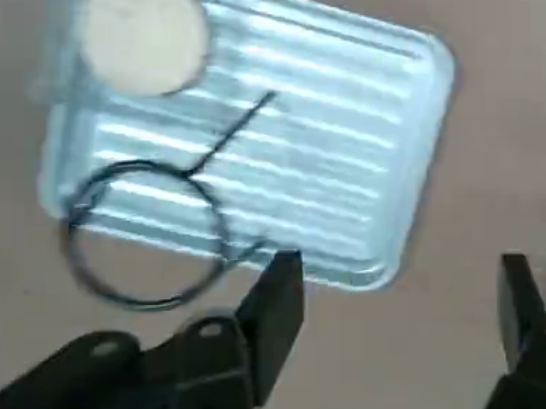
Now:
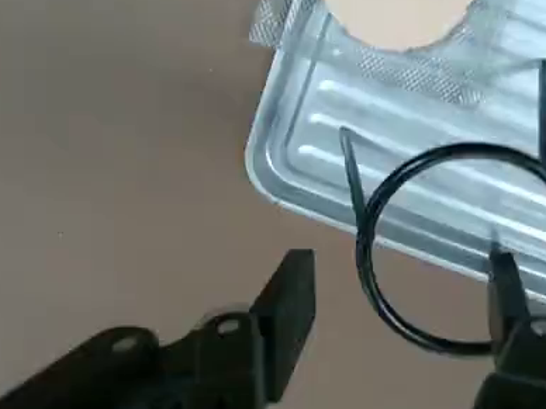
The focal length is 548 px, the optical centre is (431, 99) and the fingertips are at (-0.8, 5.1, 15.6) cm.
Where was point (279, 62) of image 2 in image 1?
[60, 113]
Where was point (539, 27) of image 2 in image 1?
[267, 67]
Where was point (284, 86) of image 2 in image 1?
[72, 131]
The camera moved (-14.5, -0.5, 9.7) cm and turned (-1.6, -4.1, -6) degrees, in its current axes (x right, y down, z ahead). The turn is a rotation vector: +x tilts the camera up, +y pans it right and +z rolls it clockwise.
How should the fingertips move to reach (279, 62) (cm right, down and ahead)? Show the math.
In image 1: (60, 113)
Lens distortion: small
With the camera's turn undone = (60, 113) rotated by (1.6, 4.1, 6) degrees = (116, 62)
Disparity in x = 116 − 279 = -163 px
Pixels from centre = 116 − 431 = -315 px
Depth = (focal length × move right − pixels from centre × move ahead) ÷ disparity = (548 × (-14.5) − (-315) × 9.7) ÷ (-163) = (-7946 − (-3055.5)) ÷ (-163) = -4890.5 ÷ (-163) = 30.0 cm
Right of the camera = (x − centre x) × depth ÷ focal length = (279 − 431) × 30.0 ÷ 548 = -8.3 cm
Down from the camera = (y − centre y) × depth ÷ focal length = (62 − 99) × 30.0 ÷ 548 = -2.0 cm
Offset = (right, down, depth) − fingertips = (-8.3, -2.0, 30.0) − (-0.8, 5.1, 15.6) = (-7.5, -7.1, 14.4) cm
Would the fingertips close on that exact spot? no
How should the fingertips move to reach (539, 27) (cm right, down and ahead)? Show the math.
In image 1: (267, 67)
Lens distortion: small
With the camera's turn undone = (267, 67) rotated by (1.6, 4.1, 6) degrees = (313, 38)
Disparity in x = 313 − 539 = -226 px
Pixels from centre = 313 − 431 = -118 px
Depth = (focal length × move right − pixels from centre × move ahead) ÷ disparity = (548 × (-14.5) − (-118) × 9.7) ÷ (-226) = (-7946 − (-1144.6)) ÷ (-226) = -6801.4 ÷ (-226) = 30.1 cm
Right of the camera = (x − centre x) × depth ÷ focal length = (539 − 431) × 30.1 ÷ 548 = 5.9 cm
Down from the camera = (y − centre y) × depth ÷ focal length = (27 − 99) × 30.1 ÷ 548 = -4.0 cm
Offset = (right, down, depth) − fingertips = (5.9, -4.0, 30.1) − (-0.8, 5.1, 15.6) = (6.7, -9.1, 14.5) cm
Would the fingertips close on that exact spot? no
